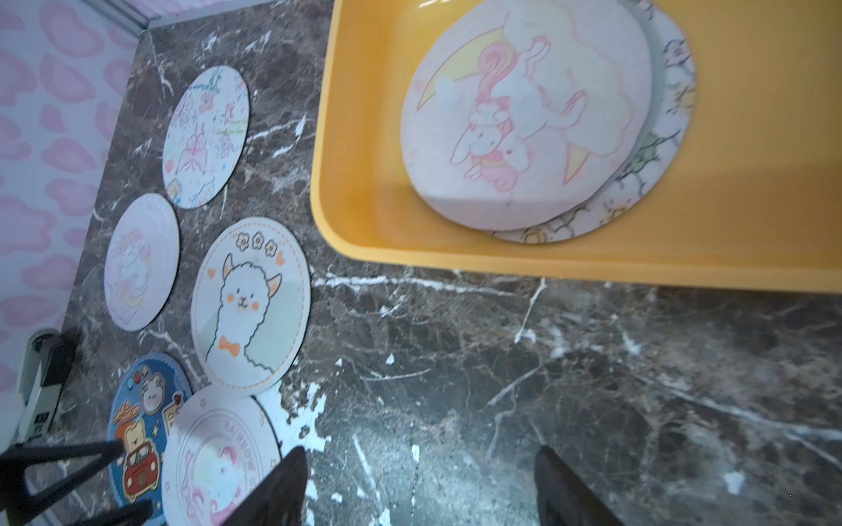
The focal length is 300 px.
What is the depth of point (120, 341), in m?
0.41
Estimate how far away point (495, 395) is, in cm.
21.3
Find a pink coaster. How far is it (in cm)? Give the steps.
Pixel: (527, 103)
Endpoints: (402, 114), (647, 114)
Size in pixels = 647 − 402 = 245 px
Real size ≈ 17.4 cm
Depth = focal length × real size ÷ size in pixels = 300 × 17.4 ÷ 245 = 21.3 cm
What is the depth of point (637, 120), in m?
0.18
